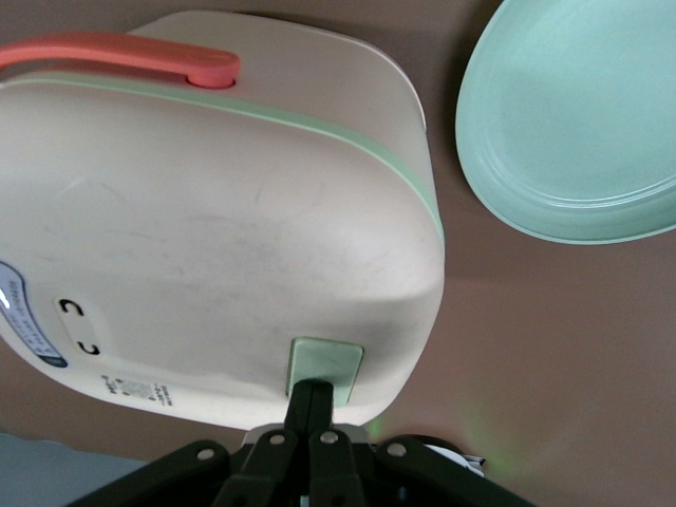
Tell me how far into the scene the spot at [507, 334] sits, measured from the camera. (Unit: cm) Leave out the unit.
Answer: 40.5
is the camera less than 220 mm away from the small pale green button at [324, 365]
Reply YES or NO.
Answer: YES.
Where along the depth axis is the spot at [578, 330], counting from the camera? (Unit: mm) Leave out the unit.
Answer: 387
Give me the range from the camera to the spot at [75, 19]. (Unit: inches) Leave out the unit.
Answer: 10.2
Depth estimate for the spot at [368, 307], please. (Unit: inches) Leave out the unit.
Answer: 5.1
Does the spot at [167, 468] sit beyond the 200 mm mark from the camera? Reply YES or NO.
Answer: NO.
